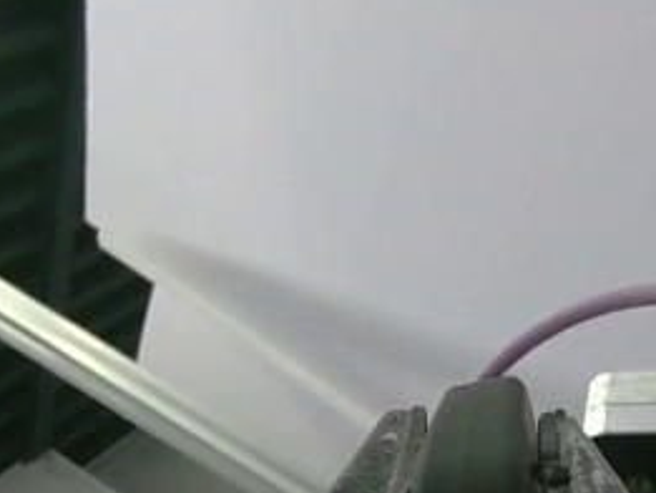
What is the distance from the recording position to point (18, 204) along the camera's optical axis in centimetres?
294.9

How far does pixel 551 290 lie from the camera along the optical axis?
0.754 metres

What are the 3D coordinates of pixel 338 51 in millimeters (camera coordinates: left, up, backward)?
(-10, 137, -789)

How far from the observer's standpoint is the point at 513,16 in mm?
679

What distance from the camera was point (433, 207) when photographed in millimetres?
794

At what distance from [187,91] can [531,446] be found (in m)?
0.818

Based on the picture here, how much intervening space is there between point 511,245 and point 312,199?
0.604 ft

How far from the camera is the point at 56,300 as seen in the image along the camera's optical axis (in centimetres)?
321.6

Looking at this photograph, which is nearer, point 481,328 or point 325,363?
point 481,328

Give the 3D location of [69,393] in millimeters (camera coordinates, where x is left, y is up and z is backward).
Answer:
(795, -465, -3562)

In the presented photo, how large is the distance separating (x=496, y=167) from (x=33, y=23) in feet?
7.060

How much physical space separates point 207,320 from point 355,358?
0.592 ft

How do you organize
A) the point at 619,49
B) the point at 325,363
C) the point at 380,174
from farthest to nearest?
the point at 325,363
the point at 380,174
the point at 619,49

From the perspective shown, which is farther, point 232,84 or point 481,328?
point 232,84

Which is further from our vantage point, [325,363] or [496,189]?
[325,363]

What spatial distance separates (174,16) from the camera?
0.887m

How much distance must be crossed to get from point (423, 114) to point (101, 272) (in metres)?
2.651

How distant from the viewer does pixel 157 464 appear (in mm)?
3683

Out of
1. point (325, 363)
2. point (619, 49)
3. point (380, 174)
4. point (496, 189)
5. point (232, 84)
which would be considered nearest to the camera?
point (619, 49)

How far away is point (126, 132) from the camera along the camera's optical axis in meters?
0.995

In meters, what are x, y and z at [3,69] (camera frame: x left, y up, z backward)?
(0.740, 0.409, -2.710)

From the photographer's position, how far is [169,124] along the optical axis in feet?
3.121

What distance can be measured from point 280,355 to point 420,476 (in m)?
0.881
